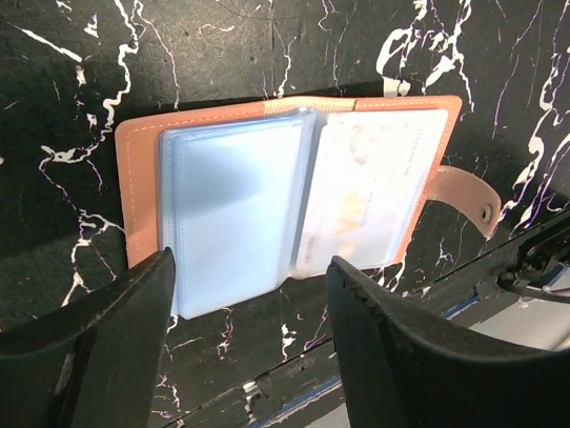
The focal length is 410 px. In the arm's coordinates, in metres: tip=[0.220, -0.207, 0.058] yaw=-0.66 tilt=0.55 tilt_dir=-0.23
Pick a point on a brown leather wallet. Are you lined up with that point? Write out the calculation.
Brown leather wallet: pixel (457, 188)
Where the gripper would land: (213, 214)
Error right in the picture ~ 0.128 m
Error up in the picture ~ -0.017 m, ignoring height (the point only appears above the landing spot because of the viewpoint)
Picture right, in the arm's axes = (cos(yaw), sin(yaw)) = (cos(-0.66), sin(-0.66)) = (0.790, -0.613)
Picture up, in the arm's axes = (-sin(yaw), cos(yaw)) = (0.613, 0.790)
Move = error right * picture right + error up * picture up = 0.128 * (0.790, -0.613) + (-0.017) * (0.613, 0.790) = (0.091, -0.092) m
New position = tip + move = (0.220, -0.207) + (0.091, -0.092) = (0.311, -0.299) m
Distance to move = sqrt(0.091**2 + (-0.092)**2) = 0.129 m
Lined up (within 0.02 m)? 0.129 >= 0.02, so no
